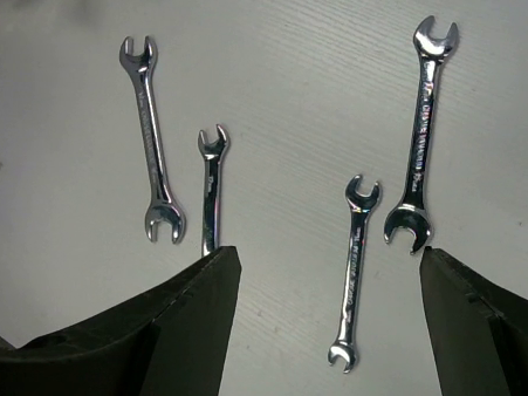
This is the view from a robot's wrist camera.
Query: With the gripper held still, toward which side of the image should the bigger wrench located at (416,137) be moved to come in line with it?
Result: left
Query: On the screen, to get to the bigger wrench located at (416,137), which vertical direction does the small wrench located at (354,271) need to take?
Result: up
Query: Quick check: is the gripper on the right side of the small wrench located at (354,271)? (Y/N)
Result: N
